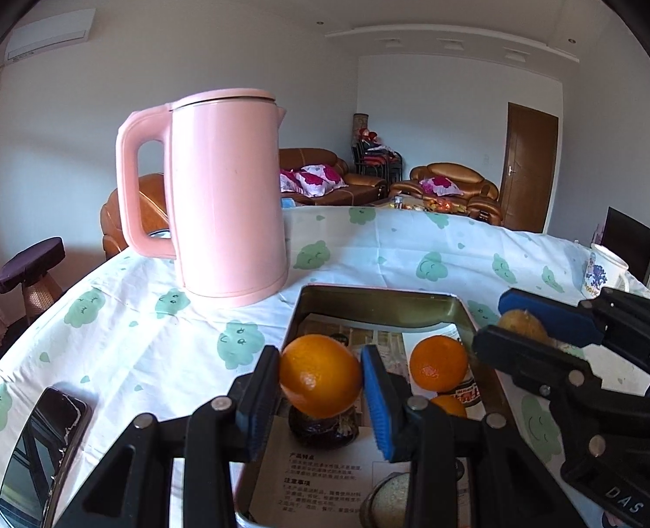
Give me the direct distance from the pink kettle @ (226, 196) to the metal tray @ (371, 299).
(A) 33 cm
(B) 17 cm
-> (B)
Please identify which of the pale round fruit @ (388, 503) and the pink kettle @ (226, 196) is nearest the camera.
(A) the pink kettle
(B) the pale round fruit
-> (B)
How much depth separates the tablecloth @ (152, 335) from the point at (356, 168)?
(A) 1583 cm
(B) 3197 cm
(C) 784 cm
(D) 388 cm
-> (D)
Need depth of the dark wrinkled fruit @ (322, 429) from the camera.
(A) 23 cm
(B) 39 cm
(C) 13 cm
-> (C)
